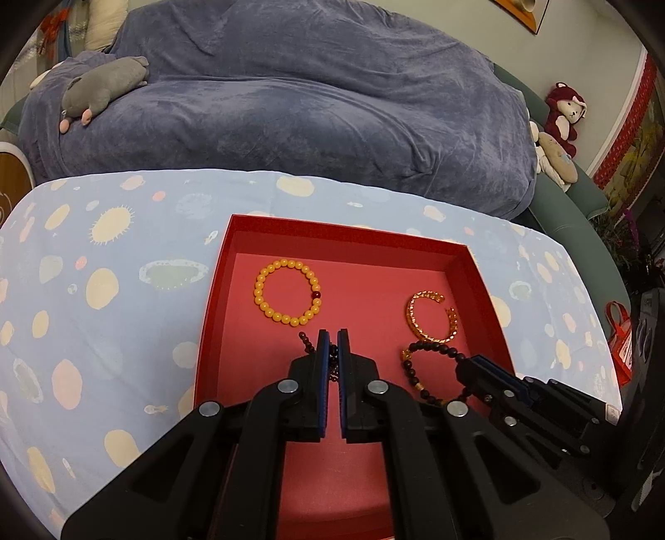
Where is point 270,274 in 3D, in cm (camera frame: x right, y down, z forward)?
(-5.7, 0.4, 23.1)

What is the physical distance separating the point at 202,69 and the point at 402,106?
88.2cm

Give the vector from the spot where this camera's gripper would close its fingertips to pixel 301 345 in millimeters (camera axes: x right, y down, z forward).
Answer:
(-25, 26, 68)

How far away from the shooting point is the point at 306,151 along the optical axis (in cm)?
67.9

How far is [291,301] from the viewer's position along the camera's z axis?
0.219 metres

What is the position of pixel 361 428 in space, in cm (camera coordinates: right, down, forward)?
(0.8, 4.6, 6.4)

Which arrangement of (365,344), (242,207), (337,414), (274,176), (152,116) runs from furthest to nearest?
1. (152,116)
2. (274,176)
3. (242,207)
4. (365,344)
5. (337,414)

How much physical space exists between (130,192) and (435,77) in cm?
125.4

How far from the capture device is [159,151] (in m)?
0.569

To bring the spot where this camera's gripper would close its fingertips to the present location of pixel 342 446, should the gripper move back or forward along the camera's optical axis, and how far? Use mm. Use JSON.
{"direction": "forward", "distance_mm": 25}

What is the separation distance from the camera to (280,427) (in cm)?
6.1

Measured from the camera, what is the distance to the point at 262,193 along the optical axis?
0.301 metres

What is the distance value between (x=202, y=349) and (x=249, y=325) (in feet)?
0.216

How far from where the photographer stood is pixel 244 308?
0.670 ft

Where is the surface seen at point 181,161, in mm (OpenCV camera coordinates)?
(-449, -319, 611)

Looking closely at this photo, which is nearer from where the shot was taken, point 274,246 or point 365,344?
point 365,344

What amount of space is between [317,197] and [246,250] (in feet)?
0.427

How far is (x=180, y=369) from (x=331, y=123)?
2.338 ft

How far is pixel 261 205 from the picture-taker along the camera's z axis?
288mm

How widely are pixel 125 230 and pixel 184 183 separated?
104 mm

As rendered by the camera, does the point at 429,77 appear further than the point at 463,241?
Yes

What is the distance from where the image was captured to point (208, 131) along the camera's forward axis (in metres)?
0.579

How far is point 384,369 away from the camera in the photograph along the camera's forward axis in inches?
7.89

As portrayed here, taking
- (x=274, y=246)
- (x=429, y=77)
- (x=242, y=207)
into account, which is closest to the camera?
(x=274, y=246)

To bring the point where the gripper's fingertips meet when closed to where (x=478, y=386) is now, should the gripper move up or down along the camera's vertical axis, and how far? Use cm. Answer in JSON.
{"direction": "down", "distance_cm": 3.8}

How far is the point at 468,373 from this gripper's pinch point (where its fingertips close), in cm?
9.8

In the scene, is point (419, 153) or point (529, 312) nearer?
point (529, 312)
